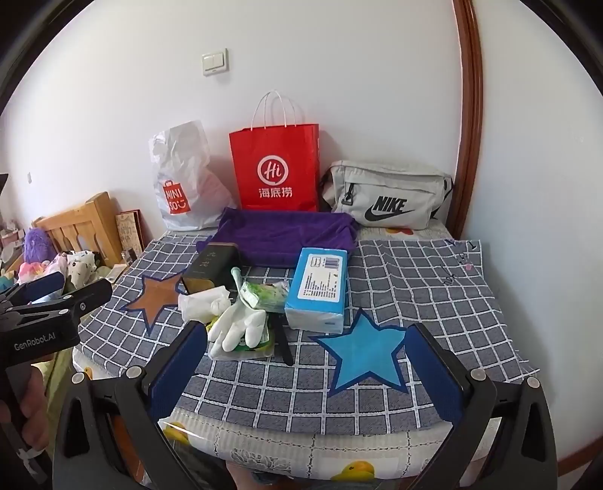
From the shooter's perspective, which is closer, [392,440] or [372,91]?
[392,440]

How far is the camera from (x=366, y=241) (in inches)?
22.58

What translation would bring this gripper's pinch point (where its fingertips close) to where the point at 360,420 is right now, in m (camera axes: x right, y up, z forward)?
(0.068, -0.173, 0.109)

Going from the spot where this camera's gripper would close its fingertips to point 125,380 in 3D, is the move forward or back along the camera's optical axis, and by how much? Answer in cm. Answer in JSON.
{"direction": "back", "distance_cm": 7.5}

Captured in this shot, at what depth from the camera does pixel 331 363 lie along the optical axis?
31.4cm

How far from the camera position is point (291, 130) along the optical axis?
0.525m

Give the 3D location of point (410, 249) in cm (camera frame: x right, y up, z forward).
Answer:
(26.1, 1.8, 54.1)

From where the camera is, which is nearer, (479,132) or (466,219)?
(479,132)

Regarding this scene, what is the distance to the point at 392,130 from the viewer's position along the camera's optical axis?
23.63 inches

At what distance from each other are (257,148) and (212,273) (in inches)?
14.06

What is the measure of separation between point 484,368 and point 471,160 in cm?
63.0

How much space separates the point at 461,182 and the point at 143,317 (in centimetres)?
96.7

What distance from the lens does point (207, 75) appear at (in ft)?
1.704

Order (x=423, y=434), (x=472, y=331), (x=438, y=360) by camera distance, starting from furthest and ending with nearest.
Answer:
(x=472, y=331)
(x=423, y=434)
(x=438, y=360)

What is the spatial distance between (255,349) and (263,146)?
1.601 ft

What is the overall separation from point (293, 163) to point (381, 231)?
0.301m

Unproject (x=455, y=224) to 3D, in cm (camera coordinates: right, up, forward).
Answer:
(53.5, 11.7, 70.5)

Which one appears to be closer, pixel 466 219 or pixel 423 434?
pixel 423 434

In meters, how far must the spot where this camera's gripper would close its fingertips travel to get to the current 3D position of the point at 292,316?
0.228

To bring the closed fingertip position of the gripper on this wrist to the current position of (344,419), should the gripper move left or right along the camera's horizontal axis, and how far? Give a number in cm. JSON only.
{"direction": "right", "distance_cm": 4.7}

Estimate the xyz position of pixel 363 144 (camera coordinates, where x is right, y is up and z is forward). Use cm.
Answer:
(17.5, 34.2, 63.9)

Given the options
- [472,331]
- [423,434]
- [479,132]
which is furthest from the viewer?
[479,132]

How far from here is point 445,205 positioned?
717 mm

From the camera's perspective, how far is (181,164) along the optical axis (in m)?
0.512

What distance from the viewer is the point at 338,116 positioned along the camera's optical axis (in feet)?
1.949

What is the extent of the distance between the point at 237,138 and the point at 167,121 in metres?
0.348

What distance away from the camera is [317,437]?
0.742ft
